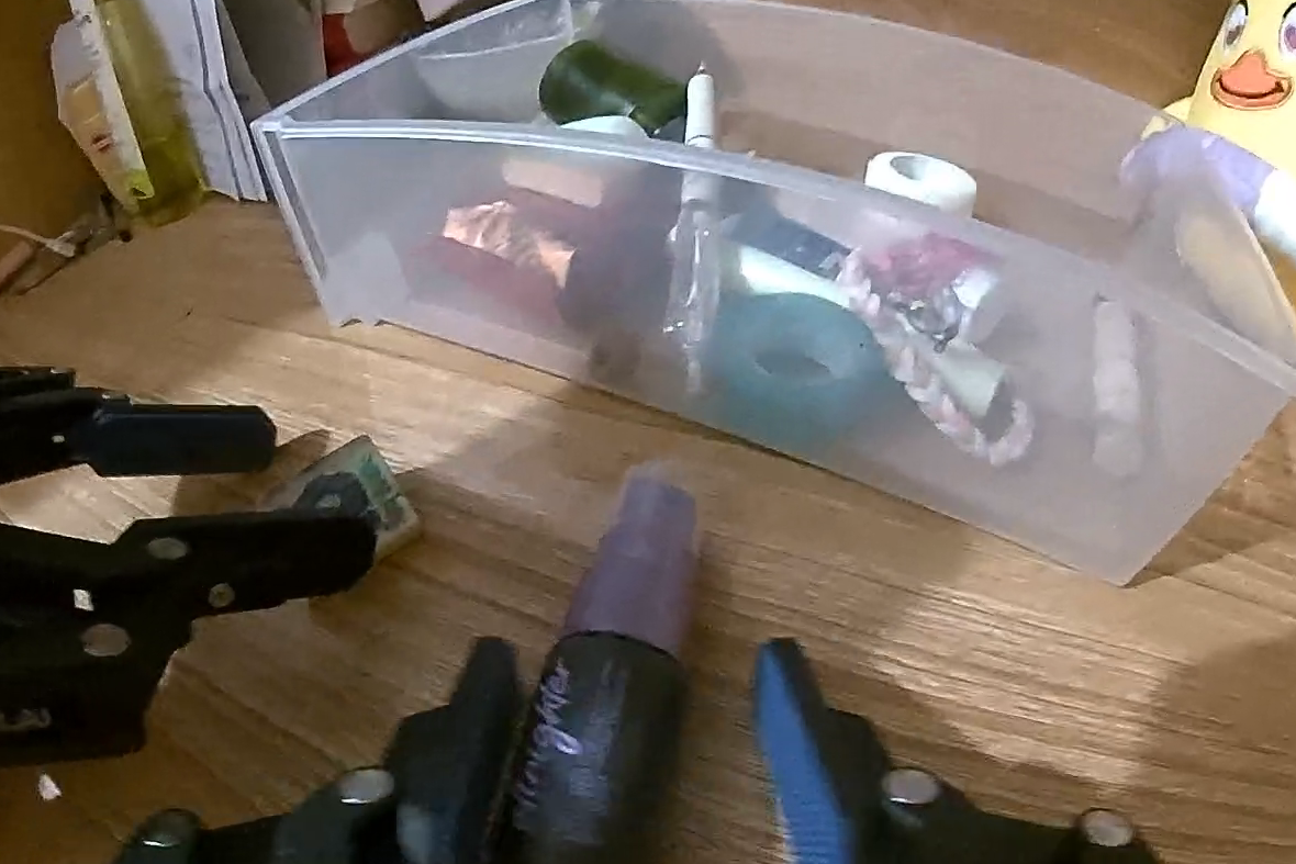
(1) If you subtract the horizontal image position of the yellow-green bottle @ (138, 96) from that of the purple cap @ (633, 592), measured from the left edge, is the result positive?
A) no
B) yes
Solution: B) yes
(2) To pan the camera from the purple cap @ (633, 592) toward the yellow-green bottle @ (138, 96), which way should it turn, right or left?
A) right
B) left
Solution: B) left
